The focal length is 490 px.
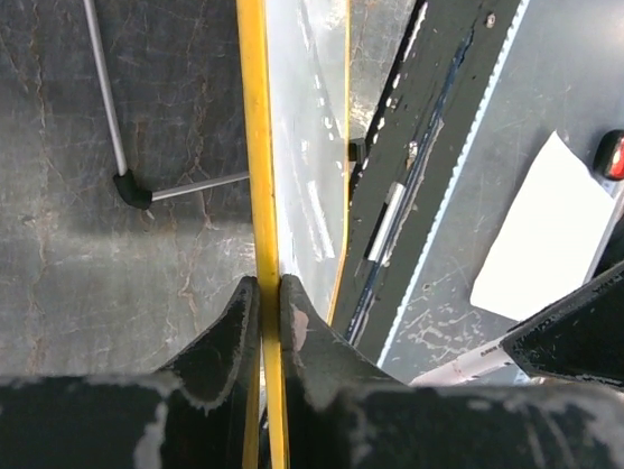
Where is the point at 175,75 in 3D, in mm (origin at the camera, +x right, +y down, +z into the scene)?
(-76, -88, 261)

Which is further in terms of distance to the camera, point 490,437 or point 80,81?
point 80,81

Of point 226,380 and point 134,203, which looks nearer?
point 226,380

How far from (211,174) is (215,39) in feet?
0.258

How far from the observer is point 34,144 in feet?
0.742

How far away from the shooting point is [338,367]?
3.20 inches

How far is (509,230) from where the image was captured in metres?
0.559

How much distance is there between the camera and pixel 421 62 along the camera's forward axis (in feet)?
1.262

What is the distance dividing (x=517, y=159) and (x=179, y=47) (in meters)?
0.392

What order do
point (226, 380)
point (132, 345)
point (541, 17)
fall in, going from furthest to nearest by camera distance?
1. point (541, 17)
2. point (132, 345)
3. point (226, 380)

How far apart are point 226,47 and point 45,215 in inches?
5.40

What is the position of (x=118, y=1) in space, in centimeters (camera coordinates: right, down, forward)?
(-9.6, -11.5, 23.0)

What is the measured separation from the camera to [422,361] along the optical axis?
53.6 cm

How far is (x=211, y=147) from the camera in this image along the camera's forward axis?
0.951 feet

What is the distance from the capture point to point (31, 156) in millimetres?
228

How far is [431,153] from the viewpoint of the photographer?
0.426 metres

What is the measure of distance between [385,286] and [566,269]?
383mm

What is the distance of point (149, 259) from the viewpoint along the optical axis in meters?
0.287

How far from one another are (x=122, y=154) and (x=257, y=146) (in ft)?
0.524

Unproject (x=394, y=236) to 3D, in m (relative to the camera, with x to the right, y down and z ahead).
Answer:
(0.071, 0.001, 0.431)

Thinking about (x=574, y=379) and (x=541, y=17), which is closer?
(x=574, y=379)

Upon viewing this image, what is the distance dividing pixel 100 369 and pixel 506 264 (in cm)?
46.2

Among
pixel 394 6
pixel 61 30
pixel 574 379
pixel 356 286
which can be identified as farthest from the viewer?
pixel 356 286
